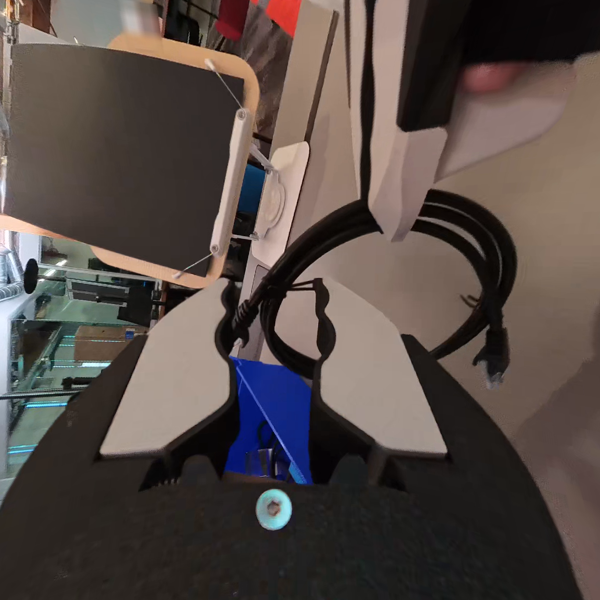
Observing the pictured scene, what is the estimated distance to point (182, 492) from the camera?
4.9 centimetres

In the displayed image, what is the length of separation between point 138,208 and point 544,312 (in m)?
0.508

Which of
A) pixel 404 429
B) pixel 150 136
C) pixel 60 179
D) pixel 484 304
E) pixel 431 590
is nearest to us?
pixel 431 590

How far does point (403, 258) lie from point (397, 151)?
0.226 metres

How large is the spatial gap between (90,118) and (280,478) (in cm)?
62.9

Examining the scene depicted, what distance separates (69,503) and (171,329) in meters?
0.050

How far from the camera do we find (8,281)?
4502 millimetres

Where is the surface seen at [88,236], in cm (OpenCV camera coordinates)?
(-35.6, -10.6, 47.0)

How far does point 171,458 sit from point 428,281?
273 mm

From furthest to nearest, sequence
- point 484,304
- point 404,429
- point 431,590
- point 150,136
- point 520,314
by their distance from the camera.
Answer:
1. point 150,136
2. point 520,314
3. point 484,304
4. point 404,429
5. point 431,590

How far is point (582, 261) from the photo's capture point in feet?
0.648

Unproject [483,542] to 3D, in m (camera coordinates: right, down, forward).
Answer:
(0.029, 0.039, 0.050)

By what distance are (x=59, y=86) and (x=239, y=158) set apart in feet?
1.059

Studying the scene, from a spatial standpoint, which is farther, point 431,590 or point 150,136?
point 150,136

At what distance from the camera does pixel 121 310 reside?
10.194 feet

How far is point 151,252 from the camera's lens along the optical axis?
46.3cm

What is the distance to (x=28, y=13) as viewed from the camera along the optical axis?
14.814 ft

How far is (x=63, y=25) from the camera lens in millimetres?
4723

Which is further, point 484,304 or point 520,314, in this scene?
point 520,314

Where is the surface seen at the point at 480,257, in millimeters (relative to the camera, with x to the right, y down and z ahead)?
(86, -20, 151)

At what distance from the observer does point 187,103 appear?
1.366 feet

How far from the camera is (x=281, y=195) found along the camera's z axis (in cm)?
55.9

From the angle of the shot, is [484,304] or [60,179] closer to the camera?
[484,304]
